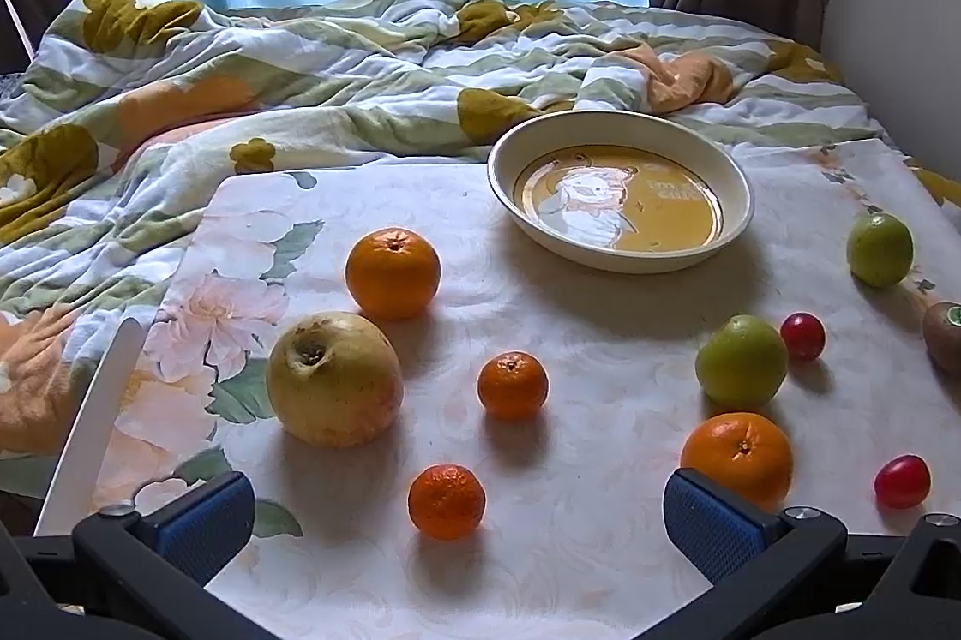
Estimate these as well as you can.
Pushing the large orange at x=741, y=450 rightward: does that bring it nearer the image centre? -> no
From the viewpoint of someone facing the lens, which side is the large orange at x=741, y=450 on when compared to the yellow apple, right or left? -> left
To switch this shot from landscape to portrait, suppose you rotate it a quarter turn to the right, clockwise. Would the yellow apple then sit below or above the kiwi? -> above
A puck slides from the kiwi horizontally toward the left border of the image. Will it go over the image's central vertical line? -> yes
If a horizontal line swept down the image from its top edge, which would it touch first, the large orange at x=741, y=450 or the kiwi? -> the kiwi
